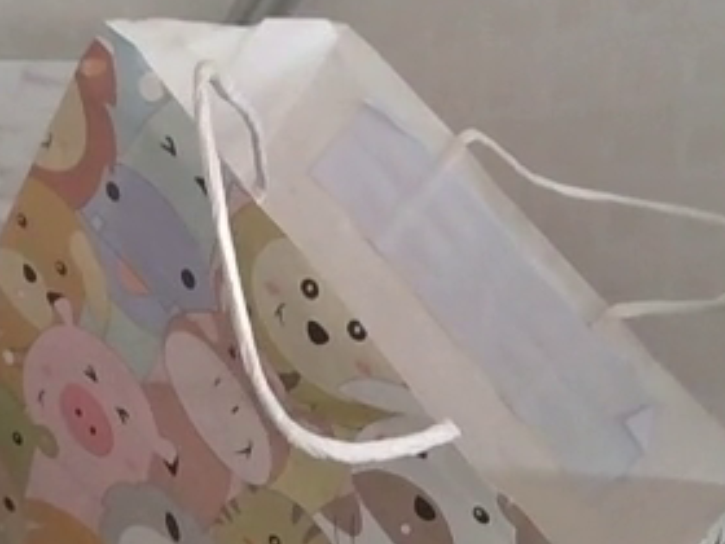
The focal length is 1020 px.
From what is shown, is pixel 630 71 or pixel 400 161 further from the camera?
pixel 630 71

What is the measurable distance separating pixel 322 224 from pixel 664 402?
0.404ft

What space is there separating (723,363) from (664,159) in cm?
14.0

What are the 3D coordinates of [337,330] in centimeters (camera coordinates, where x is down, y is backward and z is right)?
(1.5, -25.3, -0.7)

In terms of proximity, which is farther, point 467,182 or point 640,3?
point 640,3

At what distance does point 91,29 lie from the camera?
787 millimetres

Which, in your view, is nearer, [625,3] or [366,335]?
[366,335]

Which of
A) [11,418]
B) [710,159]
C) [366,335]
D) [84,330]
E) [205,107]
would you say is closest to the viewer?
[366,335]

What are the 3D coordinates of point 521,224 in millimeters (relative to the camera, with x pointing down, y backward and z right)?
(-15, -349, 52)

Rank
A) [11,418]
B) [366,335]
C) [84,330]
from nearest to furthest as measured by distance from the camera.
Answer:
[366,335] → [84,330] → [11,418]

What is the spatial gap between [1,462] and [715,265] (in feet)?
1.634

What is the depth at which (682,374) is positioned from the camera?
2.343 ft

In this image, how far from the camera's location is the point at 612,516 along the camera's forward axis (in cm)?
31.6

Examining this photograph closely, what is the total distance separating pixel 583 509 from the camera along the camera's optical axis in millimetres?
320

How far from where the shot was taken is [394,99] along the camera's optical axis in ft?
1.179

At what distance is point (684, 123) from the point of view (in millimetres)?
698

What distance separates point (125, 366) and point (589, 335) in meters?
0.148

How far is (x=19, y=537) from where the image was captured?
1.187 feet

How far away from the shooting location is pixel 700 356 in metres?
0.706

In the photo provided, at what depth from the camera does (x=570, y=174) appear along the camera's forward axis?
2.454ft

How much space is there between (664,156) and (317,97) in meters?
0.409

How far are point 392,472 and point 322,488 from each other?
0.025 m

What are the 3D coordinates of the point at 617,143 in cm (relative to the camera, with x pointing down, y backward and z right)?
(-8.5, -72.6, 17.0)
